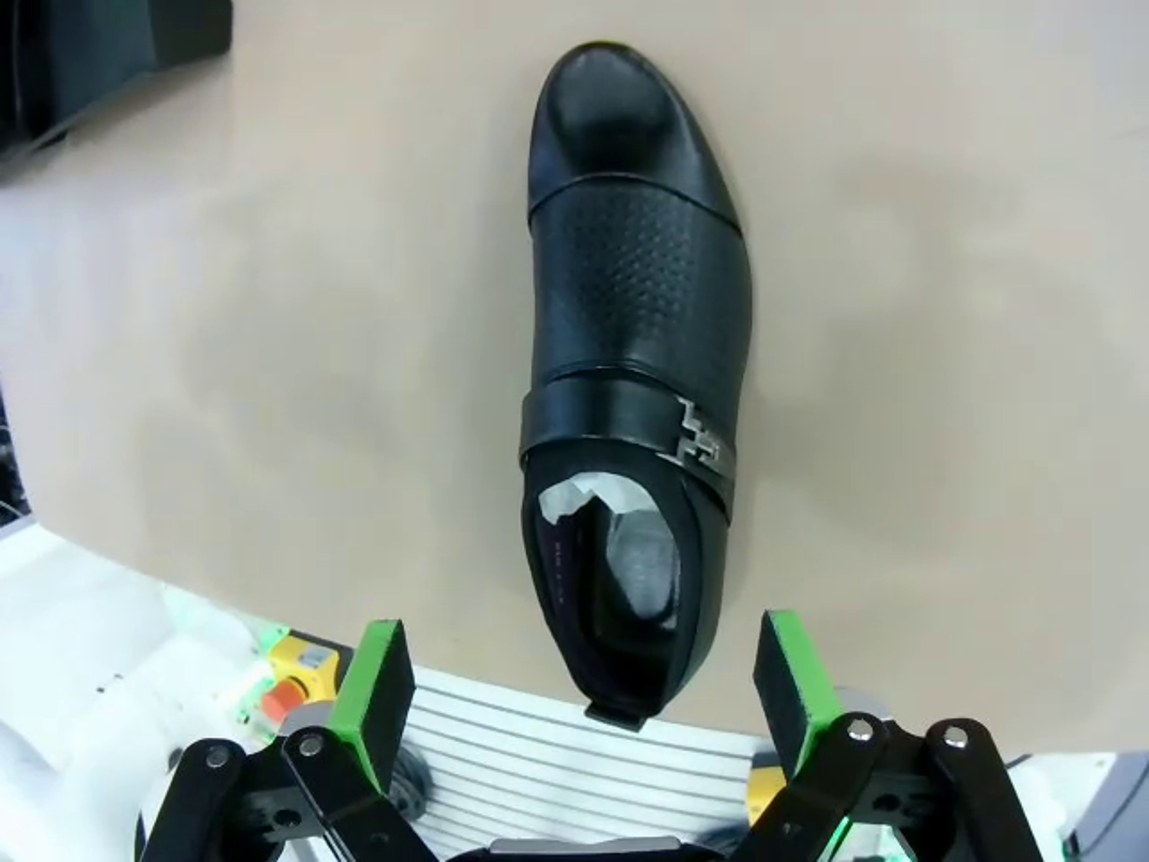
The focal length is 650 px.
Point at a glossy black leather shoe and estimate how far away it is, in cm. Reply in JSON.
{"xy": [640, 250], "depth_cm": 23.0}
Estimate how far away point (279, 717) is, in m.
0.558
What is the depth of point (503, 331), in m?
0.311
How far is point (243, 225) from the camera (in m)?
0.343
